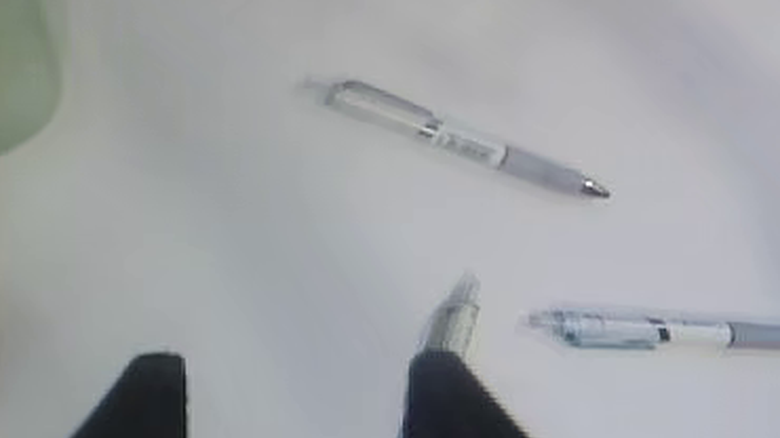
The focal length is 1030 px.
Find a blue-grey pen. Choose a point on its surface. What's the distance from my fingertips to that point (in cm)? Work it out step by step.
Where the fingertips would meet: at (299, 428), depth ≈ 12.0 cm
Blue-grey pen: at (355, 100), depth ≈ 45.8 cm
Ahead = object depth - fingertip depth = 45.8 - 12.0 = 33.8 cm
Right of the fingertips ≈ 3.1 cm
Down from the fingertips ≈ -5.6 cm
Distance = √(ahead² + right² + down²) = √(33.8² + 3.1² + (-5.6)²) = 34.4 cm
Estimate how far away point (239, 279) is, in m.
0.43
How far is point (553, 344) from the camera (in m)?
0.46
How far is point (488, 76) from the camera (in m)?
0.48
